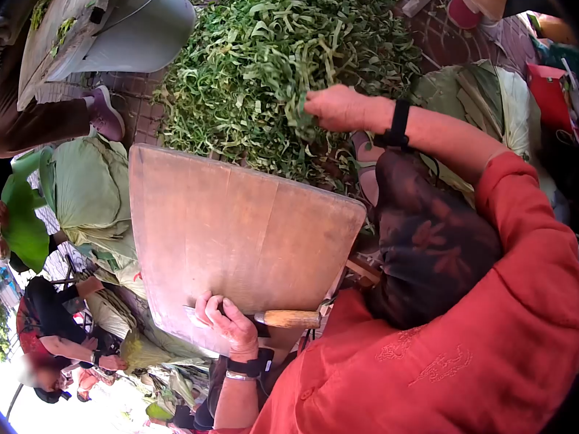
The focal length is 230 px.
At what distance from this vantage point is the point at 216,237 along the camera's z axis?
0.29m

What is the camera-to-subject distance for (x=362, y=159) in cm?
45.7

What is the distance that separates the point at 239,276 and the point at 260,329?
0.14 m

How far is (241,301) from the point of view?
1.140 feet

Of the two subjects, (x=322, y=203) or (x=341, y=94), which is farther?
(x=341, y=94)

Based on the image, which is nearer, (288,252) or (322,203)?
(322,203)

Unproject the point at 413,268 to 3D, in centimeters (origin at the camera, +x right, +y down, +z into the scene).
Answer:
(10.1, 4.2, 15.9)

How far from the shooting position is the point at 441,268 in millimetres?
135

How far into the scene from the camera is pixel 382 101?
264 millimetres

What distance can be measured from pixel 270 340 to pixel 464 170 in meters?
0.44

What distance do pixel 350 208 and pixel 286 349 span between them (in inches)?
13.07

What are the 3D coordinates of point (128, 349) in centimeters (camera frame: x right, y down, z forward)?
(-82.1, 70.2, 78.3)

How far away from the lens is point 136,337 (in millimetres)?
925

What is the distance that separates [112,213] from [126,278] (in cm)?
29.9

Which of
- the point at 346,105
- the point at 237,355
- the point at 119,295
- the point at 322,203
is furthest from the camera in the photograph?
the point at 119,295

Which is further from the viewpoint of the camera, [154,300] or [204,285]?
[154,300]

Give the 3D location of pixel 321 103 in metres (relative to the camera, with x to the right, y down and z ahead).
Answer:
(0.048, -0.167, 0.299)

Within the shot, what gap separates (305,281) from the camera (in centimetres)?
31.2

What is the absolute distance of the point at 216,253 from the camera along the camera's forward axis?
0.31 m

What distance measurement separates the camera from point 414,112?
24.3 cm

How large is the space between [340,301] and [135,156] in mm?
432

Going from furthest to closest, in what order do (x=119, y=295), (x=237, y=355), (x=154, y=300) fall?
(x=119, y=295) > (x=154, y=300) > (x=237, y=355)

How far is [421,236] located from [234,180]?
8.08 inches
